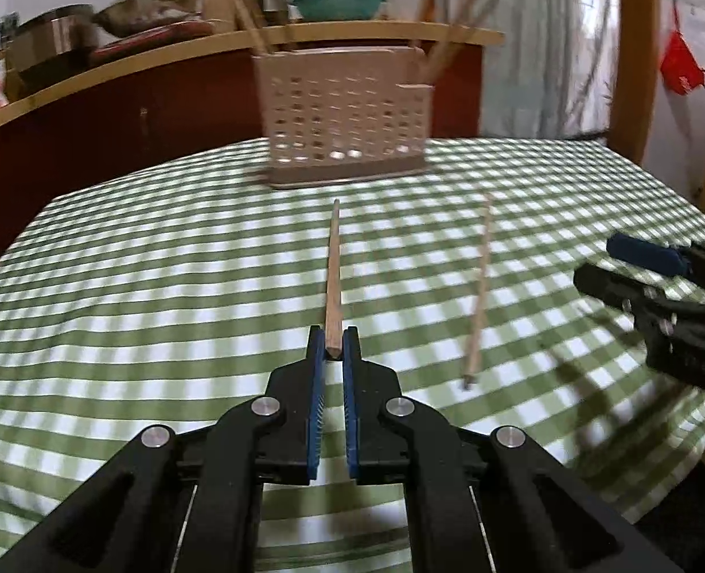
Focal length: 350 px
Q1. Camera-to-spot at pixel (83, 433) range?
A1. roughly 145 millimetres

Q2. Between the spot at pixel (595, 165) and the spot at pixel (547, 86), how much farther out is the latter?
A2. roughly 910 millimetres

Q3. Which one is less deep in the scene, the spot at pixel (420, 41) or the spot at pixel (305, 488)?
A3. the spot at pixel (305, 488)

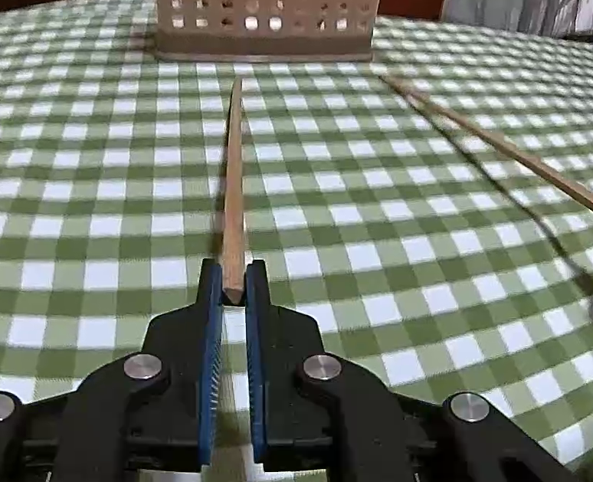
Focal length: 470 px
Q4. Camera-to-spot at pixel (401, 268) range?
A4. roughly 214 millimetres

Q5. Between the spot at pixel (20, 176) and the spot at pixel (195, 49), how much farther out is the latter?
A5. roughly 116 millimetres

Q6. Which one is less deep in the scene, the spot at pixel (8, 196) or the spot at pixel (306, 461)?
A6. the spot at pixel (306, 461)

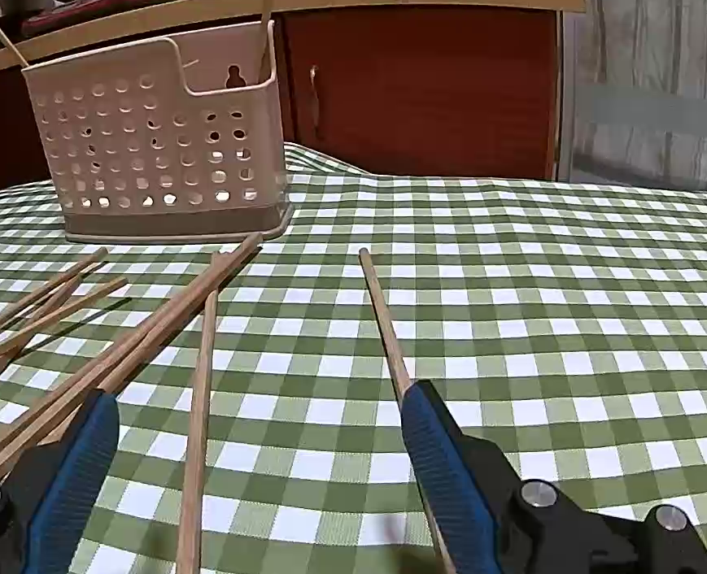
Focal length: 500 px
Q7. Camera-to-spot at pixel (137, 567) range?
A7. roughly 135 millimetres

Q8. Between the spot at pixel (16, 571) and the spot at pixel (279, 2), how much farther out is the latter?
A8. roughly 521 millimetres

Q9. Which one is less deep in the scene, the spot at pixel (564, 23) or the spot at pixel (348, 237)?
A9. the spot at pixel (348, 237)

